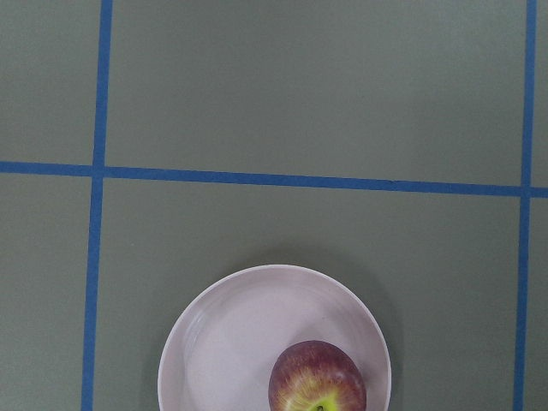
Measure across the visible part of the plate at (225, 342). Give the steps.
True span ≈ 18.4 cm
Edges: (168, 337), (383, 337)
Apparent span = 383 − 168 = 215 px
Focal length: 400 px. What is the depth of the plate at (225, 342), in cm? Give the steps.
Distance from the camera = focal length × true span ÷ apparent span = 400 × 18.4 ÷ 215 = 34.2 cm
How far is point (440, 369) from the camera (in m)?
0.376
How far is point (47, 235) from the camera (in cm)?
35.4
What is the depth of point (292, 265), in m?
0.369
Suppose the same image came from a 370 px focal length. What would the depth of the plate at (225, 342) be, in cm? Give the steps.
Distance from the camera = focal length × true span ÷ apparent span = 370 × 18.4 ÷ 215 = 31.7 cm
